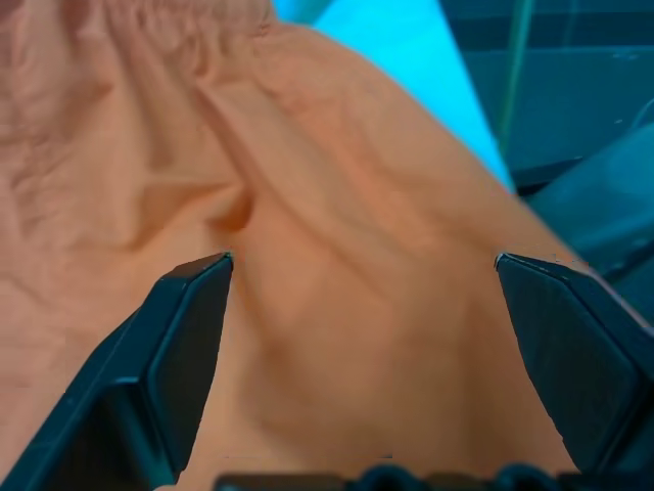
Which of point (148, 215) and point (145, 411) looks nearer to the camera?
point (145, 411)

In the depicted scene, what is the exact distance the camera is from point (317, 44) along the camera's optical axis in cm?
22.9

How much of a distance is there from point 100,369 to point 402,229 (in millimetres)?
120

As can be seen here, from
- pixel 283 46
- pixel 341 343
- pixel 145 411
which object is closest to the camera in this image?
pixel 145 411

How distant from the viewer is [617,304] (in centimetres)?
7.2

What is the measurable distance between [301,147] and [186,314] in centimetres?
12.5

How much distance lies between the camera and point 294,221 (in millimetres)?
165

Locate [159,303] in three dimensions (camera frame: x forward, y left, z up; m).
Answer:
(0.073, 0.030, -0.010)

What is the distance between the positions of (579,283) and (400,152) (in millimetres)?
116

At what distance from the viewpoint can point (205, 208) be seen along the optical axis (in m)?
0.169

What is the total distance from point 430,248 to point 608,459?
0.318 ft

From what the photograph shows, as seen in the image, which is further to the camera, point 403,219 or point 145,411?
point 403,219

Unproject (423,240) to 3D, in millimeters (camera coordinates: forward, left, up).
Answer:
(157, -37, 2)

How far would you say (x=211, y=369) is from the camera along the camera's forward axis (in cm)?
8.6

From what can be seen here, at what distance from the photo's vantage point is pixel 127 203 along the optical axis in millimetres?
170

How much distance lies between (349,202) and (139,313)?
0.355 feet

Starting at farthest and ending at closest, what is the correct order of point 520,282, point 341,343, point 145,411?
point 341,343 → point 520,282 → point 145,411

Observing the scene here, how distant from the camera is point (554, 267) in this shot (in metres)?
0.087

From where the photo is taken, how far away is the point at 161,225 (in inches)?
6.62

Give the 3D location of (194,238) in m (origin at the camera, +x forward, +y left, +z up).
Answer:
(0.160, 0.053, 0.003)

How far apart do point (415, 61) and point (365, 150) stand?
88 mm

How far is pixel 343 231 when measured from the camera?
157 mm

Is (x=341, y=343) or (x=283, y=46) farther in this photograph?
(x=283, y=46)
